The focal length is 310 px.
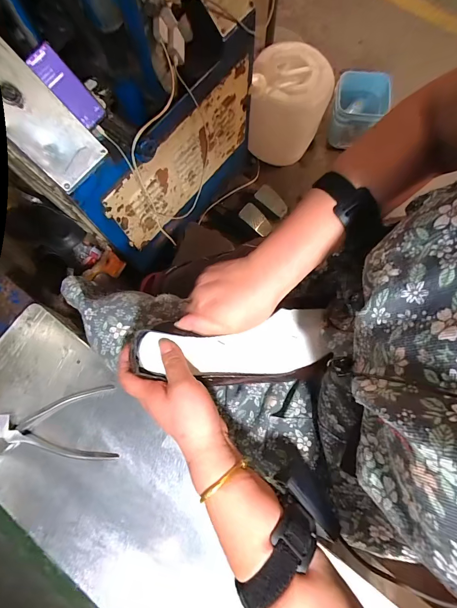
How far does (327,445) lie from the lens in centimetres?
33.0

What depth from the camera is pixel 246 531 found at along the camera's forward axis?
9.91 inches

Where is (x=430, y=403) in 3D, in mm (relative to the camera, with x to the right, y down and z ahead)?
(110, 54, 169)

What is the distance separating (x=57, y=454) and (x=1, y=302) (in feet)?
0.98

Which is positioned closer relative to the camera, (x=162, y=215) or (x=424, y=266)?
(x=424, y=266)

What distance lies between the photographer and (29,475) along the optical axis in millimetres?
411

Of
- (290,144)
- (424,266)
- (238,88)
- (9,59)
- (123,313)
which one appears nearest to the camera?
(424,266)

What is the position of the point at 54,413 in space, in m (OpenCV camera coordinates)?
(-0.243, 0.154, 0.433)

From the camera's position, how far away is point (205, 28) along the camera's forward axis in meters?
0.72

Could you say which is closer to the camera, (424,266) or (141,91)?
(424,266)

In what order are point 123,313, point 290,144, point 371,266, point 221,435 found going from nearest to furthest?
1. point 371,266
2. point 221,435
3. point 123,313
4. point 290,144

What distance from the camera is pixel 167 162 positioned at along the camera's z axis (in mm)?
836

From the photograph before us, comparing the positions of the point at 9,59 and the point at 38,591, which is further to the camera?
the point at 9,59

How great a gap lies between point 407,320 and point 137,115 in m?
0.88

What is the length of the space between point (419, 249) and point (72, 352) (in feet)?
1.45

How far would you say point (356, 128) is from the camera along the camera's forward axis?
1249 millimetres

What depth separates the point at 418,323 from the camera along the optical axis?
19.1 centimetres

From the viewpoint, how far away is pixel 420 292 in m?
0.19

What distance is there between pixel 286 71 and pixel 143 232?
2.513 ft

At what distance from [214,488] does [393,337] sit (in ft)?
0.63

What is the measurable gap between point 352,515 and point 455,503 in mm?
229

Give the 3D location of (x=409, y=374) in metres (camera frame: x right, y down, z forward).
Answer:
(0.112, 0.043, 0.192)

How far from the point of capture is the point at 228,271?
0.33 meters
